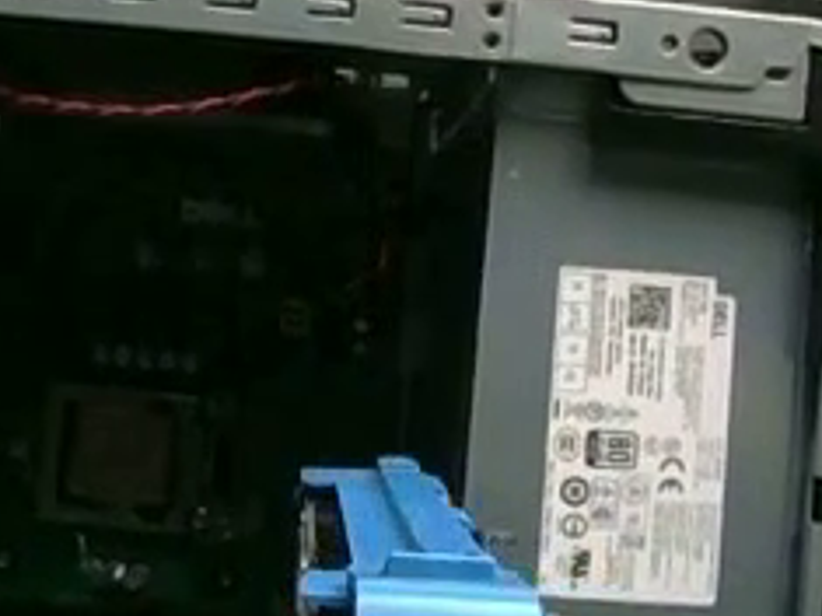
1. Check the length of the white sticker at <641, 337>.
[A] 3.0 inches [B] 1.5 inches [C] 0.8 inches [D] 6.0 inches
A
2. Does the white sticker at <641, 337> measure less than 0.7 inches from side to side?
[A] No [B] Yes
A
